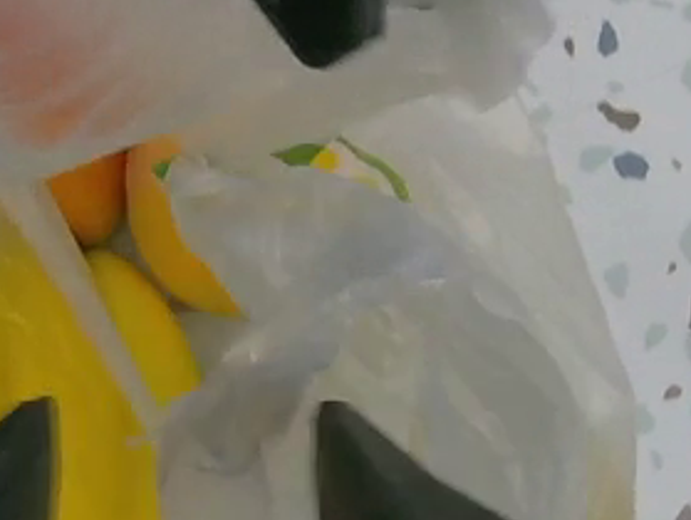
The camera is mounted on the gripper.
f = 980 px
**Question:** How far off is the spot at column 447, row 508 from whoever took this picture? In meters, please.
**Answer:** About 0.11 m from the camera.

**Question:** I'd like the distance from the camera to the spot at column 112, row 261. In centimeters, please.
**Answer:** Depth: 32 cm.

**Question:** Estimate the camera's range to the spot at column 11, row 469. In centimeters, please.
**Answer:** Close to 11 cm.

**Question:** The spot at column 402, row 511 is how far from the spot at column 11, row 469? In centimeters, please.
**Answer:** Estimated: 4 cm.

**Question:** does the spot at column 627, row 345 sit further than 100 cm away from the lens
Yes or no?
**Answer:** no

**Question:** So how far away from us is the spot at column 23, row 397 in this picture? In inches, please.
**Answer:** Maybe 11 in.

